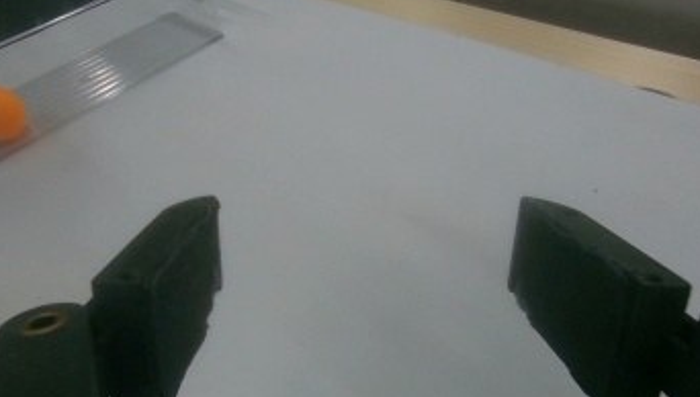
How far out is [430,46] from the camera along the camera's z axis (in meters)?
0.39

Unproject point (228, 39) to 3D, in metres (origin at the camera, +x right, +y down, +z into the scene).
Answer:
(-0.116, -0.151, 0.415)

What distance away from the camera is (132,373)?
6.6cm

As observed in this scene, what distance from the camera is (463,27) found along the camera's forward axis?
17.31 inches

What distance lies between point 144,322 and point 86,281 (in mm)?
213

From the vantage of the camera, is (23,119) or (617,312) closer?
(617,312)

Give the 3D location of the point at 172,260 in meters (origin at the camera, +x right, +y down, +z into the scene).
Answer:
(-0.029, 0.010, 0.071)

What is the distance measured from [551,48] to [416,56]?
0.13 metres

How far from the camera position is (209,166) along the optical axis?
298 millimetres

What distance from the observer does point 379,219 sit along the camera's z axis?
26.0cm

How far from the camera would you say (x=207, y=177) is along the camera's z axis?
291 mm

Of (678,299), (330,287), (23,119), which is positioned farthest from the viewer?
(23,119)

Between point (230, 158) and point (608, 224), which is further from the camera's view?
point (230, 158)

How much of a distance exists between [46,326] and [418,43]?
14.77 inches

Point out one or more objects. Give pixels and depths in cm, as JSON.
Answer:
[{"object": "tray", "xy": [113, 58], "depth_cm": 39.9}]

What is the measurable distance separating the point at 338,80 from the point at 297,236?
0.517 ft

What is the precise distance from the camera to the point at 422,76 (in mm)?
355

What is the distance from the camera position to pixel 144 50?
15.91 inches
